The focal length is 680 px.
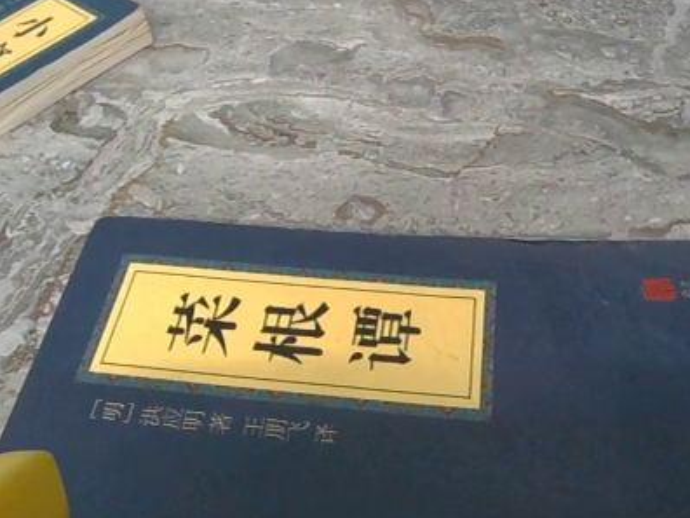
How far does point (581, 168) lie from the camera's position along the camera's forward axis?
20.6cm

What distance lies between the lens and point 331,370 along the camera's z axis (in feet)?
0.550

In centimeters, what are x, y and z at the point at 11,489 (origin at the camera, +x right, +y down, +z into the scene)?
(-4.1, 2.8, 8.7)

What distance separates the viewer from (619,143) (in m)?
0.211

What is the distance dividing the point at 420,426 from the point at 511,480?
0.023m

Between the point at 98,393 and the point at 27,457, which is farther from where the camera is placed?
the point at 98,393

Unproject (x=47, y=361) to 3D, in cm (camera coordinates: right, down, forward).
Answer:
(-7.4, 2.6, 17.7)

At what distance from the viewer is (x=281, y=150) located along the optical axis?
0.723 feet

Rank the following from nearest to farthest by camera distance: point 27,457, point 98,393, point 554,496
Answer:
point 27,457
point 554,496
point 98,393

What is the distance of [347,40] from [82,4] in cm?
10.1

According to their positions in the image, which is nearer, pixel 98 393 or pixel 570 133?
pixel 98 393

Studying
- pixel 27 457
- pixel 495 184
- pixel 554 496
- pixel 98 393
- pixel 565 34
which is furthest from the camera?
pixel 565 34

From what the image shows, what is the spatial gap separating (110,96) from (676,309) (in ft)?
0.645

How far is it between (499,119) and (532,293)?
0.073 m

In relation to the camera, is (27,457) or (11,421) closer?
(27,457)

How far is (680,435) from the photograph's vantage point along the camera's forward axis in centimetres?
14.7

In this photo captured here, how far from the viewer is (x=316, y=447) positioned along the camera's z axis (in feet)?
0.516

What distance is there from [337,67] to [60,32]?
10.1 centimetres

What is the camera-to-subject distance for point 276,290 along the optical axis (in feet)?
0.600

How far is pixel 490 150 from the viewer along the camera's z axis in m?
0.213

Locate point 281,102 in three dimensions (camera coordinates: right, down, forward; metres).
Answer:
(-0.022, -0.054, 0.235)

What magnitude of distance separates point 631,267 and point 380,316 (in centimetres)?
6.9

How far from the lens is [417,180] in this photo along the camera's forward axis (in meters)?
0.209
